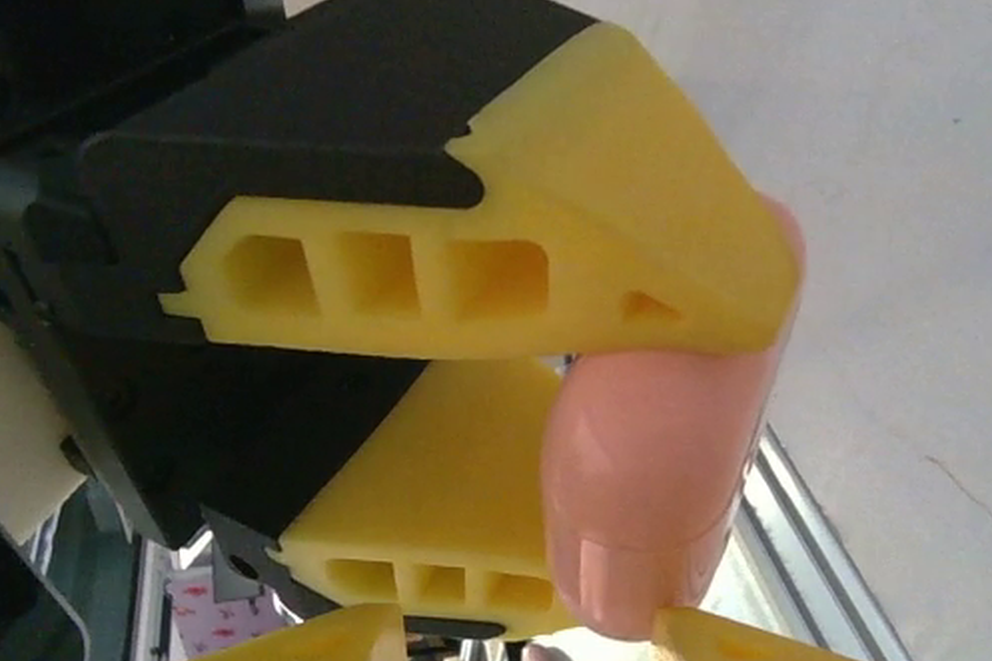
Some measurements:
Input: Does the charging case stretch wider than 5 centimetres? Write 1 for yes and 0 for no.
Output: 0
